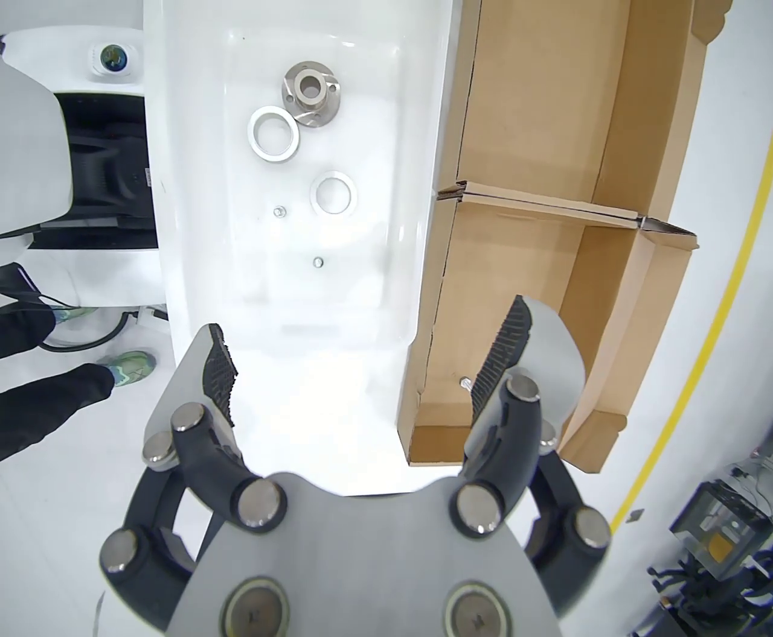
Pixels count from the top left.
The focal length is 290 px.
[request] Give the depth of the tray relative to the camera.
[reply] approx. 12.1in
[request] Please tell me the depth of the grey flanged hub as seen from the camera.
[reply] approx. 10.5in
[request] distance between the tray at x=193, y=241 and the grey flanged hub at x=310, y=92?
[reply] approx. 7.5in
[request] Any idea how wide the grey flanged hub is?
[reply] approx. 2.1in
